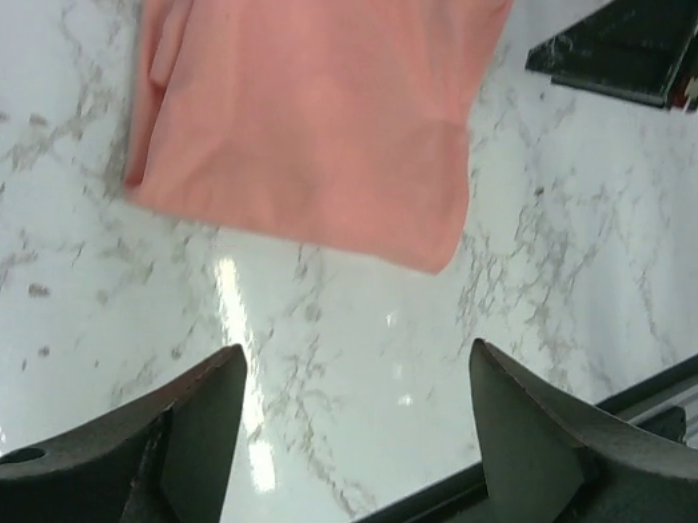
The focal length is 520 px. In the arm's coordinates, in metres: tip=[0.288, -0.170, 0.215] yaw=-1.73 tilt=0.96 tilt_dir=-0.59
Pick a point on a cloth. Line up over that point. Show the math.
Cloth: pixel (304, 95)
Spot straight below the gripper: (192, 309)
Offset right in the image ≈ 0.069 m
Offset up in the image ≈ 0.137 m
Image right, in the arm's axes = (cos(yaw), sin(yaw)) = (cos(-1.73), sin(-1.73)) = (-0.159, -0.987)
Image up, in the arm's axes = (-sin(yaw), cos(yaw)) = (0.987, -0.159)
Move = offset right × image right + offset up × image up = 0.069 × (-0.159, -0.987) + 0.137 × (0.987, -0.159) = (0.124, -0.090) m
New position = tip + move = (0.288, -0.170) + (0.124, -0.090) = (0.412, -0.260) m
Distance to move = √(0.124² + (-0.090)²) = 0.153 m
Lined up before moving (within 0.02 m)? 0.153 ≥ 0.02, so no
